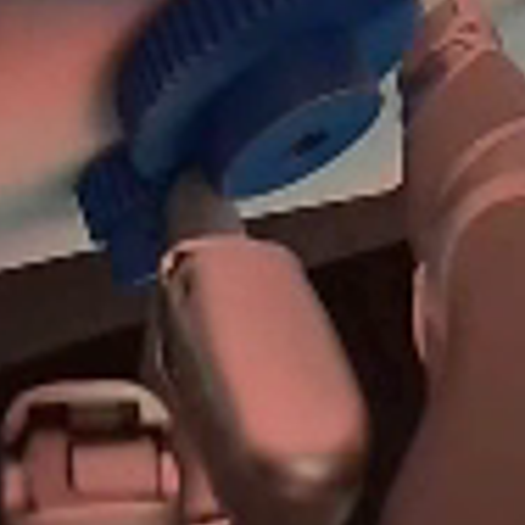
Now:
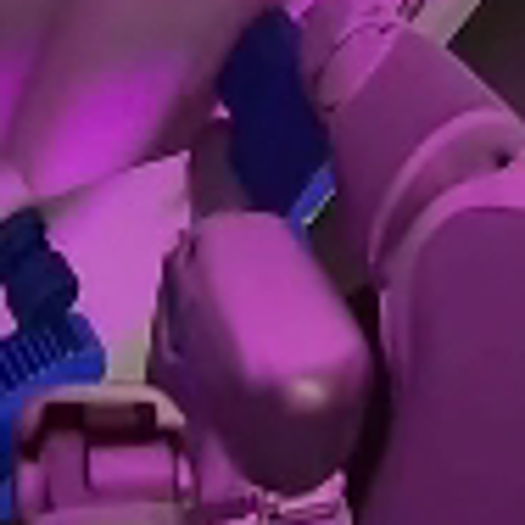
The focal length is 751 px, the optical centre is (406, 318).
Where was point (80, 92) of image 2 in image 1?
out of view
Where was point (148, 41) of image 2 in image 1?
out of view
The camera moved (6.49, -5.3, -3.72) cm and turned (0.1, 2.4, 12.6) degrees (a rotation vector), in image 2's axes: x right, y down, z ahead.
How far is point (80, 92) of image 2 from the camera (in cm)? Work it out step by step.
Match in image 1: out of view, so can't triangulate
Depth ≈ 10.2 cm
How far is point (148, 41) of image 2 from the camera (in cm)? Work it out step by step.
Match in image 1: out of view, so can't triangulate
Depth ≈ 10.6 cm
